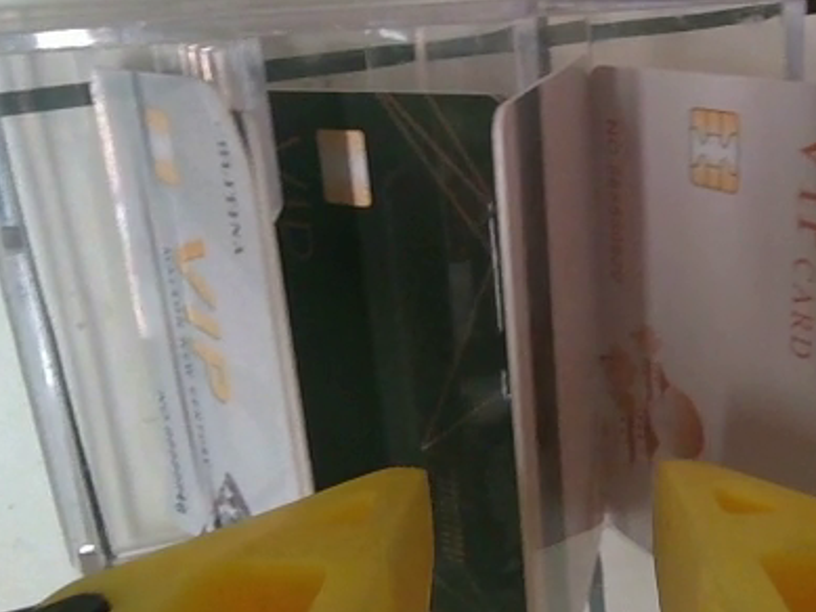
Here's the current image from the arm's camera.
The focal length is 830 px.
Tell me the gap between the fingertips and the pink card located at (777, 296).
about 4.1 centimetres
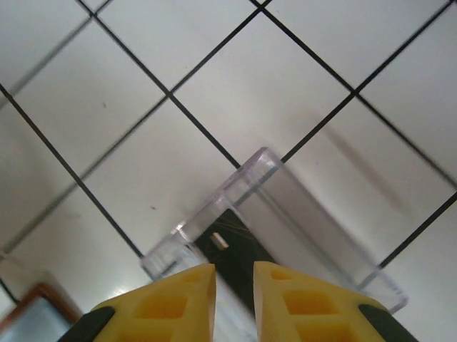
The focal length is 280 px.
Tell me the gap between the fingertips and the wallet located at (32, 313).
about 20.0 centimetres
